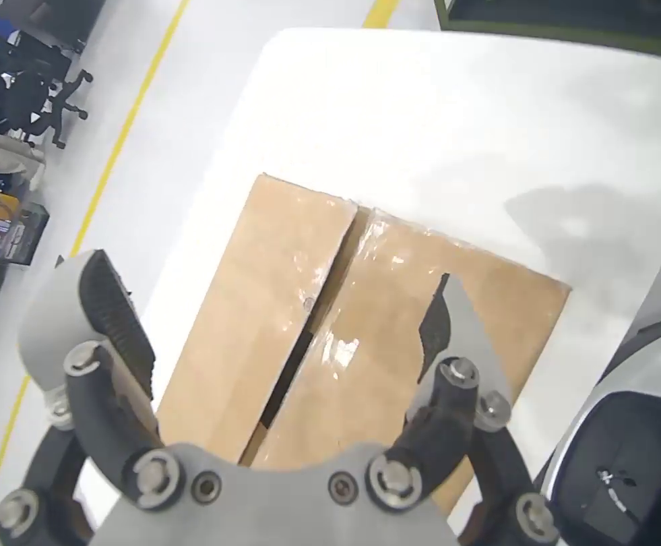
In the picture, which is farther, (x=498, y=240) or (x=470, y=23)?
(x=470, y=23)

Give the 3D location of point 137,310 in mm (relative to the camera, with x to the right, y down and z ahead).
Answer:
(-967, 193, 1503)

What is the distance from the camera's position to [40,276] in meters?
2.019

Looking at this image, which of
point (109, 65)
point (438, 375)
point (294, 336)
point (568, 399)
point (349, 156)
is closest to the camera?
point (438, 375)

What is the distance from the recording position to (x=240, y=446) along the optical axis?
10.15 inches

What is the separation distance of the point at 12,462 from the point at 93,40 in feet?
10.830

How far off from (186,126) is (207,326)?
1.610 meters

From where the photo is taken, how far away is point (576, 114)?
1.105 ft

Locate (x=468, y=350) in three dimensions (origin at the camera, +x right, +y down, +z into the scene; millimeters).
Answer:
(39, 22, 98)

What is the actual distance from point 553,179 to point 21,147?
11.453ft

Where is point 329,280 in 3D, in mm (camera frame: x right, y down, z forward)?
(-1, 6, 245)

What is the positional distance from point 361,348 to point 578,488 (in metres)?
0.642

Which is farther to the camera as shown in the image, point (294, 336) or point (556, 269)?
point (556, 269)

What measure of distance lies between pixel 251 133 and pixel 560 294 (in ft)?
1.572

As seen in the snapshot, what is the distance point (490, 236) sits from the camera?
14.16 inches

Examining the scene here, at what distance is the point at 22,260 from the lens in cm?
206.6

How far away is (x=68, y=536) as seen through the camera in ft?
0.185

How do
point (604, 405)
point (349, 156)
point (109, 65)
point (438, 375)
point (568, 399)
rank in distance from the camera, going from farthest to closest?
point (109, 65)
point (604, 405)
point (349, 156)
point (568, 399)
point (438, 375)

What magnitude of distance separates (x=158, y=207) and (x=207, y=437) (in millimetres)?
1570

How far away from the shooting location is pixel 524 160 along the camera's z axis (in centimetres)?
35.2

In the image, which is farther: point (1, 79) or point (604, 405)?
point (1, 79)

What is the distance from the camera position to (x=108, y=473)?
0.057m

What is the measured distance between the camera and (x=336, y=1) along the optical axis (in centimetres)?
124.9
